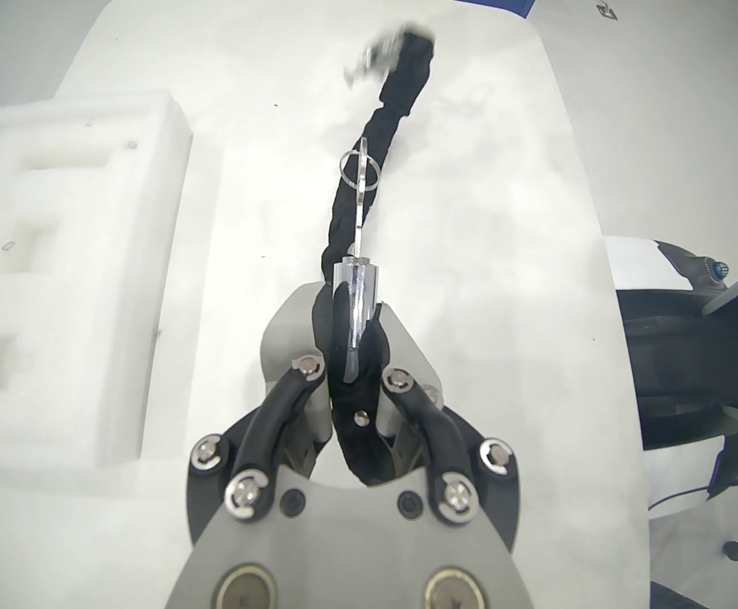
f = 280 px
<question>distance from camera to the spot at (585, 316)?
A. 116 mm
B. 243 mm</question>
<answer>B.</answer>
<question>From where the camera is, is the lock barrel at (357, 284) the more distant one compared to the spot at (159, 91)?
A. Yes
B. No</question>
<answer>B.</answer>
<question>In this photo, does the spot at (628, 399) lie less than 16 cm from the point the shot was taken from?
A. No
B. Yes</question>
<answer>A.</answer>
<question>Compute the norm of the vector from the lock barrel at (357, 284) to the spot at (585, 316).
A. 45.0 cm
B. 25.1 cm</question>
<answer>B.</answer>
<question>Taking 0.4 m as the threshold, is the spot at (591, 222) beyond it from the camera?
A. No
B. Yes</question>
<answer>A.</answer>
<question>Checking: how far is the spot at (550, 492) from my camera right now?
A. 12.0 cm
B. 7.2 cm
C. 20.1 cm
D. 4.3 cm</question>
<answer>C.</answer>
